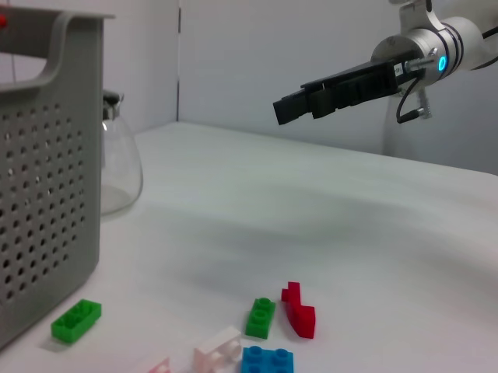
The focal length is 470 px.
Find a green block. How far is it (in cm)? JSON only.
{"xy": [75, 322], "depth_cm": 31.0}
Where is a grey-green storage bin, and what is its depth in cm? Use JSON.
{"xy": [50, 113], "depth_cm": 28.5}
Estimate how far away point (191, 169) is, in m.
0.660
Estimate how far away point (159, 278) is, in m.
0.384
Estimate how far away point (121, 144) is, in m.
0.494
